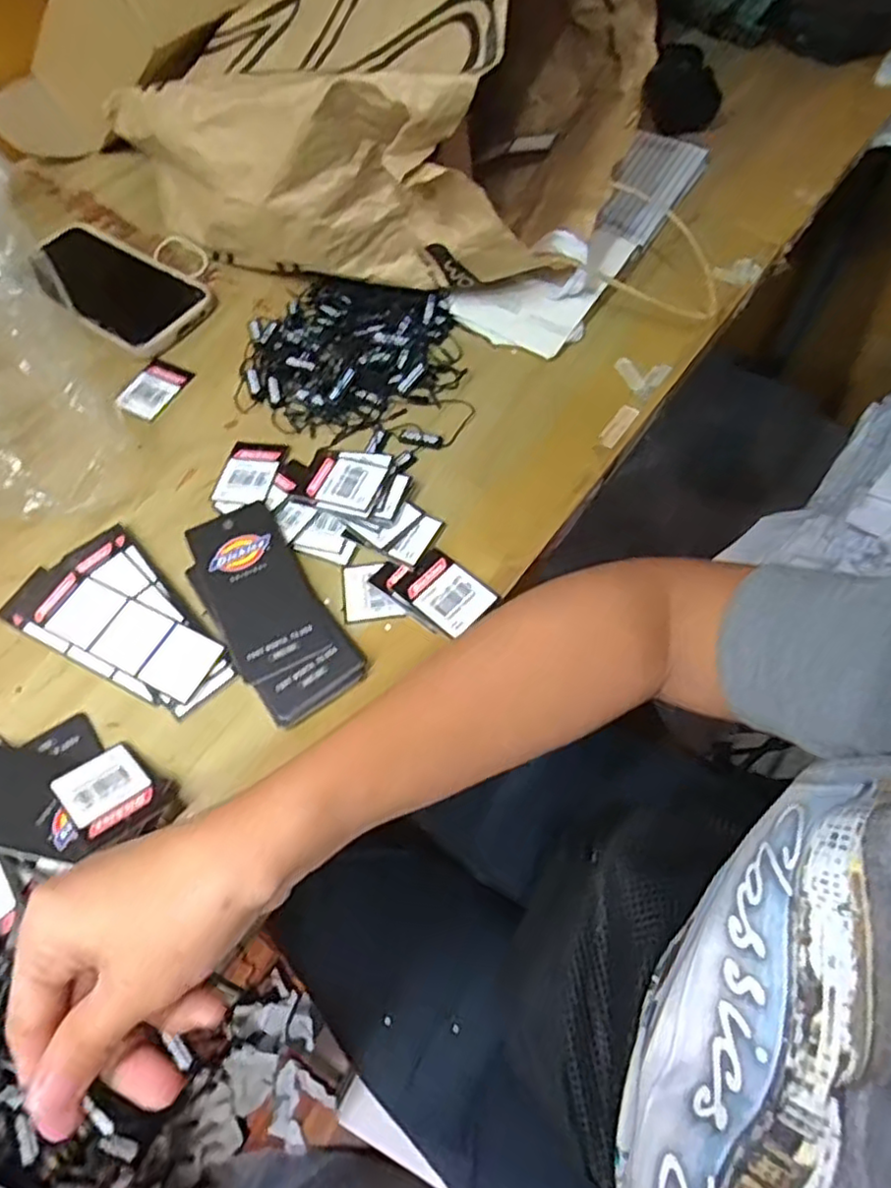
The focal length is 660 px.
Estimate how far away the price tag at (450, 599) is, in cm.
36.8
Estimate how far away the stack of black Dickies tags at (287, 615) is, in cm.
36.2
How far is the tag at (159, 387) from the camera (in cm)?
45.4
